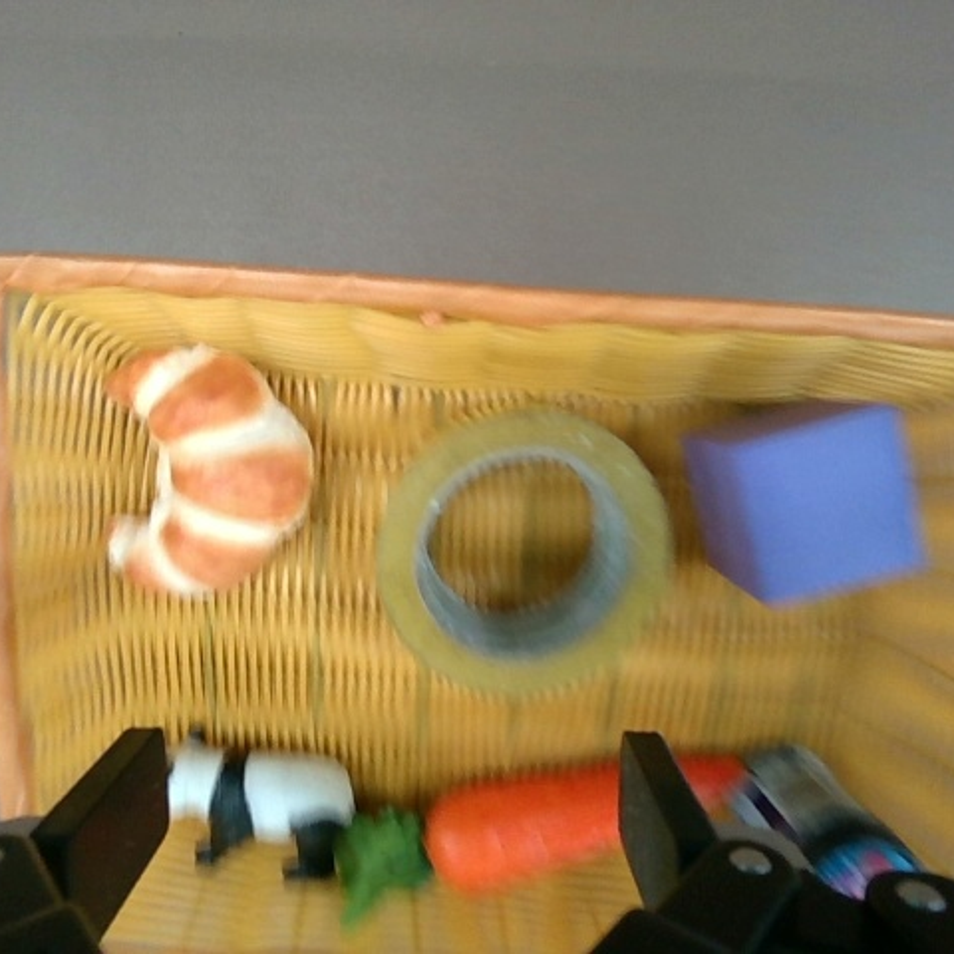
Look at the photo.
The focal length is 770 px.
[request] Would you disagree or agree with calling it a mistake to say the tape is left of the gripper from the camera's view?
[reply] agree
[request] If air were blown at the croissant from the photo's middle outward, which way would the croissant be pushed, right or left?
[reply] left
[request] If you nudge a selection box from the croissant to the tape on this image using arrow keys, do you press left or right?
[reply] right
[request] If we cropped this photo down to only its left half, would the part of the basket near x=919, y=680 still be in it?
[reply] no
